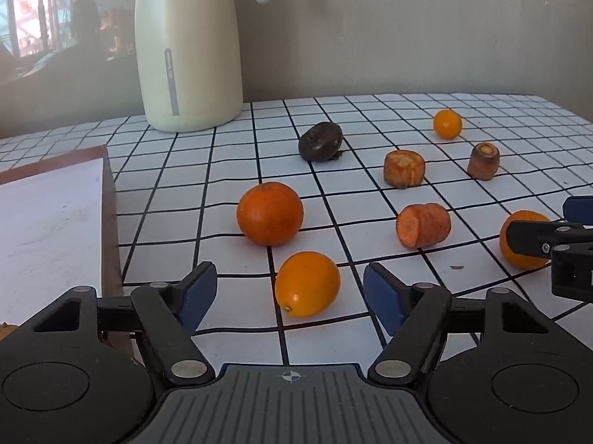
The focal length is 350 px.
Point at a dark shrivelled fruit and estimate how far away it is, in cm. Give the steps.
Position in the image: (321, 142)
Opposite edges: (298, 142), (342, 142)
Span in the image = 342 - 298 = 44 px
Physical span ≈ 4.1 cm
Distance = focal length × physical span / span in the image = 350 × 4.1 / 44 = 32.6 cm
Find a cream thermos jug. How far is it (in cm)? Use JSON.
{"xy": [189, 27], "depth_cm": 34.8}
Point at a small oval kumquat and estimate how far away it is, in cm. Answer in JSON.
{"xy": [307, 284], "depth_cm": 15.9}
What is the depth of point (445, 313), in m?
0.082
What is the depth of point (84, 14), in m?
0.430
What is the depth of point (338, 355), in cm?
14.7
